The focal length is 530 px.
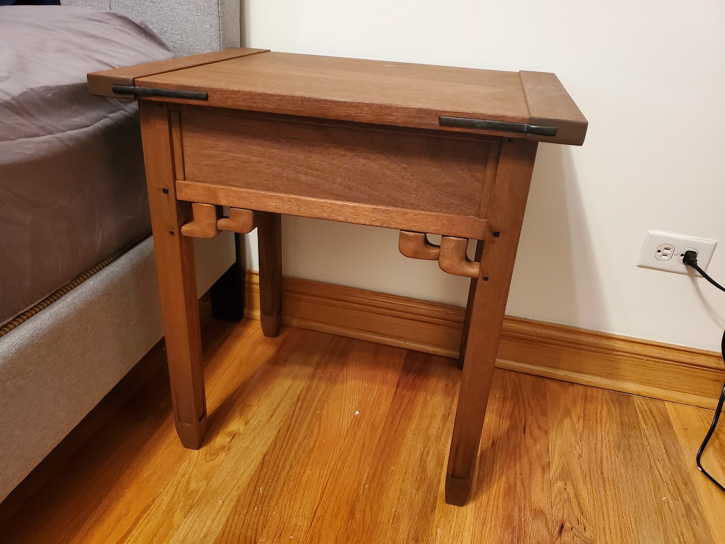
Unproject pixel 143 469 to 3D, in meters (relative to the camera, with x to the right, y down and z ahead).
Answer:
(-0.34, 0.31, 0.82)

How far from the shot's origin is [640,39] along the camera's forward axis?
84 cm

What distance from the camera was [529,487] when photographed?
83cm

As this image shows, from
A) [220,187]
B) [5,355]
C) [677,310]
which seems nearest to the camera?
[5,355]

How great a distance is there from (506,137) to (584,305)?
595mm

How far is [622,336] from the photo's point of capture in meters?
1.04

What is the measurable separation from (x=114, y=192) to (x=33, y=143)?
5.9 inches

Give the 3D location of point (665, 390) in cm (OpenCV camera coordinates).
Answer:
(60, 23, 105)

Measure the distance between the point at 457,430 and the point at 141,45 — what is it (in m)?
0.77

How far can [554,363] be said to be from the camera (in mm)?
1083

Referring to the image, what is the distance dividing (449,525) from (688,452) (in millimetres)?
471

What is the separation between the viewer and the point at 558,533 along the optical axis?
0.76 meters

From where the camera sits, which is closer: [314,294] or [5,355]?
[5,355]

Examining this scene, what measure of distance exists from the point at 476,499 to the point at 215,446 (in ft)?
1.39

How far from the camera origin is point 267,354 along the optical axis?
1.10m

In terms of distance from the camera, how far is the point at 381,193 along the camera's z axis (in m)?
0.63

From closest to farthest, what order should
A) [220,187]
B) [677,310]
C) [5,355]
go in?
[5,355] → [220,187] → [677,310]

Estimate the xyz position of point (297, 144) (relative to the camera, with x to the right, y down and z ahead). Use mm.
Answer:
(-77, -152, 625)

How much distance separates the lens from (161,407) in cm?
94

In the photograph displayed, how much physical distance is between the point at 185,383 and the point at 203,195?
1.01 feet

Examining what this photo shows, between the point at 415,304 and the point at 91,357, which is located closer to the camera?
the point at 91,357

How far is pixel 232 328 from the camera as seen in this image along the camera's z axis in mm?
1180

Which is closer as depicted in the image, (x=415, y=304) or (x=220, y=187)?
(x=220, y=187)
